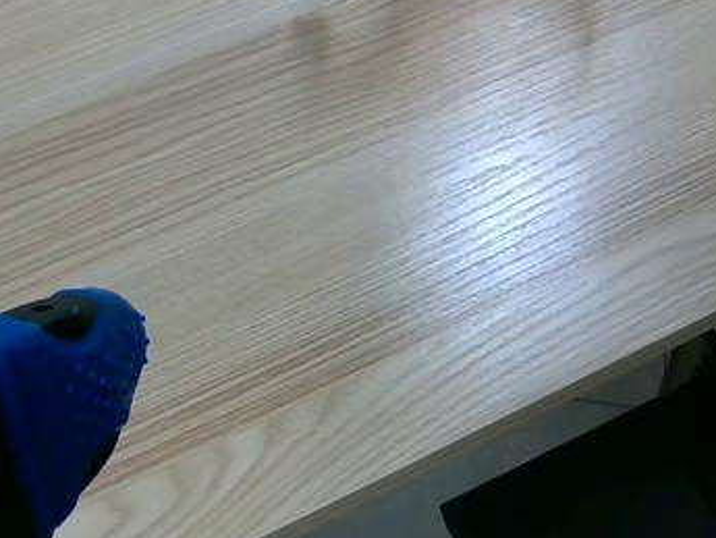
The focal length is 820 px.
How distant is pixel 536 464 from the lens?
1.581 feet

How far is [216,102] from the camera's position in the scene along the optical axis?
0.342 metres

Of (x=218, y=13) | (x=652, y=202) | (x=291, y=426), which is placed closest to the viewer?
(x=291, y=426)

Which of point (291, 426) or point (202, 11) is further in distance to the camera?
point (202, 11)

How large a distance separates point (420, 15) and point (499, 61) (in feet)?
0.141

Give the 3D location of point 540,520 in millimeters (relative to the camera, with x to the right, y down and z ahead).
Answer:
(107, 147, 468)

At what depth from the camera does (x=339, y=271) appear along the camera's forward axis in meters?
0.294

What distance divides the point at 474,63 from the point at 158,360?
0.559ft

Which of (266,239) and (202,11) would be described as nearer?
(266,239)

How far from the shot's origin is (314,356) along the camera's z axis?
0.279m

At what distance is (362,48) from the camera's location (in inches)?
13.60

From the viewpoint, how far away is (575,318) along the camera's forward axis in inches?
10.71

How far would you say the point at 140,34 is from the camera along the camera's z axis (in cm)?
36.9

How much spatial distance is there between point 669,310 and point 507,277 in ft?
0.182

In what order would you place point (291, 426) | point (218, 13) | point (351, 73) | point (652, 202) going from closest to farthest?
point (291, 426), point (652, 202), point (351, 73), point (218, 13)

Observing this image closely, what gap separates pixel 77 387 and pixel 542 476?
42.4cm

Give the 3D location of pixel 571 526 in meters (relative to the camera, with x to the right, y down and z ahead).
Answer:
(0.124, 0.150, 0.463)

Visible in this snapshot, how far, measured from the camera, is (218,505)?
25.9 cm

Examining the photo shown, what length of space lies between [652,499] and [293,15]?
12.98 inches

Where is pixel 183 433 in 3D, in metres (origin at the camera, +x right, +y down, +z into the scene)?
(-0.057, 0.054, 0.272)

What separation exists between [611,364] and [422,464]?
0.229 feet

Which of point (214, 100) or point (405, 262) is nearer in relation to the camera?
point (405, 262)

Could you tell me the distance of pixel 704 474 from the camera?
1.503 ft
